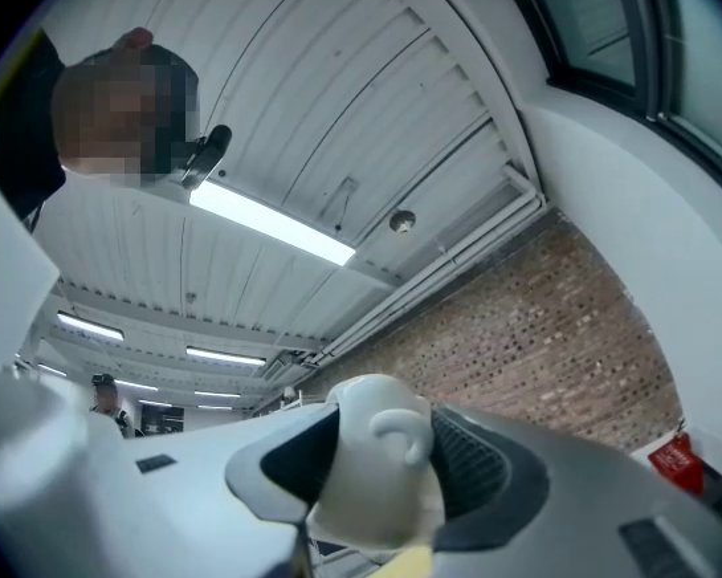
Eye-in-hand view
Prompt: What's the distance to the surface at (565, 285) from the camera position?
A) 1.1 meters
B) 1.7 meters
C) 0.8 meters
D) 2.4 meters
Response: A)

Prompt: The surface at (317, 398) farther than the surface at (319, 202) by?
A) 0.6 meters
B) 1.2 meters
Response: B)

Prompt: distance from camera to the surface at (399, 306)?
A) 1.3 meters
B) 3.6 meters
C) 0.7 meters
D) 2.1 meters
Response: D)

